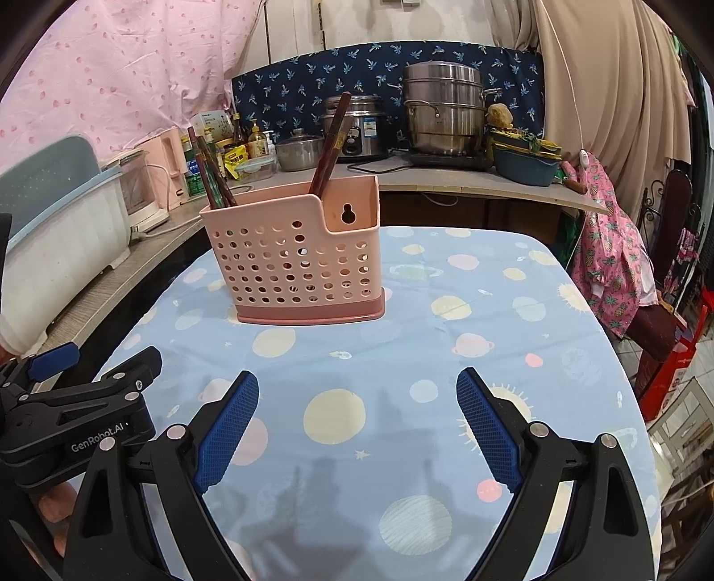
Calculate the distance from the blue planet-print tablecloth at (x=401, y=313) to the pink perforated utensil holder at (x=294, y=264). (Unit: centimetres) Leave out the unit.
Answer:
13.1
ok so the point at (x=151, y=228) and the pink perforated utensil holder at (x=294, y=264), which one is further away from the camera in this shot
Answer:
point at (x=151, y=228)
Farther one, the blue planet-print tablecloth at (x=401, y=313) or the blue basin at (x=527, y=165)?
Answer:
blue basin
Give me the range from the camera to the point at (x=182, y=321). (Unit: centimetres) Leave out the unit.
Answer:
33.8
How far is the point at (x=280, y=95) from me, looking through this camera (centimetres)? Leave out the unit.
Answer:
99.1
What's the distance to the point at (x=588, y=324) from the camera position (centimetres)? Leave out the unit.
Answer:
25.6
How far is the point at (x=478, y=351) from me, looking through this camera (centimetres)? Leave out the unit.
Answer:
25.4
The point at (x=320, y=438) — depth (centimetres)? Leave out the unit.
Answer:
20.2
